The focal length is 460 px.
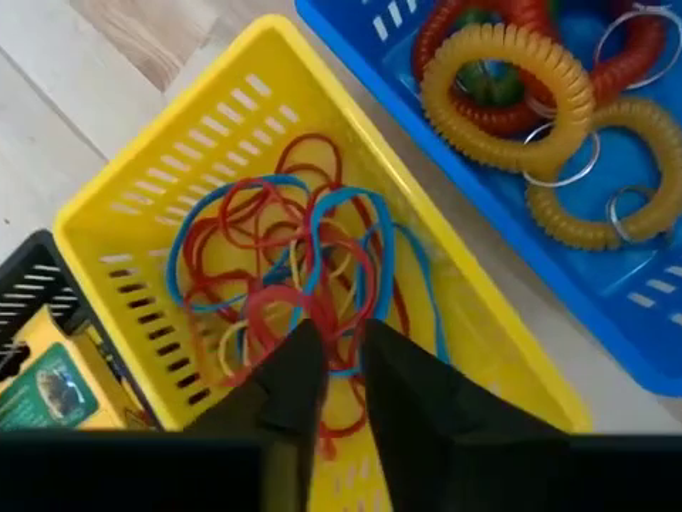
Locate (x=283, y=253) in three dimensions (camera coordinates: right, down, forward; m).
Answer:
(-0.023, -0.001, 0.185)

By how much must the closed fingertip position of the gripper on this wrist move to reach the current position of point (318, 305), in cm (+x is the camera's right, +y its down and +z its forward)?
(-0.9, 0.0, 6.9)

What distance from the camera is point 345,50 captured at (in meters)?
0.14

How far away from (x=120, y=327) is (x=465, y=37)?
0.493 ft

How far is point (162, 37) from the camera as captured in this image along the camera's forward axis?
213 millimetres

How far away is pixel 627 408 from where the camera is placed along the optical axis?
17.5 centimetres

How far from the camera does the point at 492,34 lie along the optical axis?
0.14m

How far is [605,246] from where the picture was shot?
165 millimetres

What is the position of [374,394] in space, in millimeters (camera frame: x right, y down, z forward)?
(6, 27, 91)

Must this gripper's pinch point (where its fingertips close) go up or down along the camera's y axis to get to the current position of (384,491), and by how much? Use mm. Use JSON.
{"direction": "down", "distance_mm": 75}

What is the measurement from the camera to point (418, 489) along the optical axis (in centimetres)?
7.0

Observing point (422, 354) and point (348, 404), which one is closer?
point (422, 354)

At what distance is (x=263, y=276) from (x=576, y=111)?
0.12 meters

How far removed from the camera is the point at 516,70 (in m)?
0.16

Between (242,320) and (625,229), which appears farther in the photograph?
(242,320)

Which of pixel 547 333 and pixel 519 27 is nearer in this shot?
pixel 519 27

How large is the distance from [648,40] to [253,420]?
0.559 feet

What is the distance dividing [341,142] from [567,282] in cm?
10.3

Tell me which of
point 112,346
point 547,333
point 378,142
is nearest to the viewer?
point 378,142

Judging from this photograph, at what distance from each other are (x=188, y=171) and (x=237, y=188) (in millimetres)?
23

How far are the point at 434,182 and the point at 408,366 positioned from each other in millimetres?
120

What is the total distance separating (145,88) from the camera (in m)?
0.22

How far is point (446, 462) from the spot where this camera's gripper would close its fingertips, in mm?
52

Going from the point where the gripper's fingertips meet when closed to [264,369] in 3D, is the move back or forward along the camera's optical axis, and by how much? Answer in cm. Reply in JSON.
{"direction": "back", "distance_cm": 3.3}

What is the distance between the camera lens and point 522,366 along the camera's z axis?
14.1cm

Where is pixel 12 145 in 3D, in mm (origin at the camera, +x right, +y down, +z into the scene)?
(-179, -60, 236)

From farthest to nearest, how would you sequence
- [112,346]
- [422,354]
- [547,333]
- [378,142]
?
[547,333]
[112,346]
[378,142]
[422,354]
